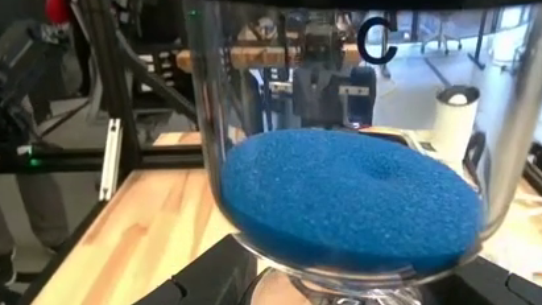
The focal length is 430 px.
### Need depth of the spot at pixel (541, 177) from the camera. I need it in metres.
I'd say 0.682 m.

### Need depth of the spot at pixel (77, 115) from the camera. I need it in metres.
3.636 m.

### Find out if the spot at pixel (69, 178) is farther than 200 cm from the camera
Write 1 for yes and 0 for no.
0

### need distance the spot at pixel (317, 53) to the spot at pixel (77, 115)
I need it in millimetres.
About 3937 mm, straight-line.

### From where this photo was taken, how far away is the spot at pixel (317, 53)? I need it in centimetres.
Maybe 5.3 cm.

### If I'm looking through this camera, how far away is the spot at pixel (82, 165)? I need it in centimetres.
The spot at pixel (82, 165) sits about 85.8 cm away.

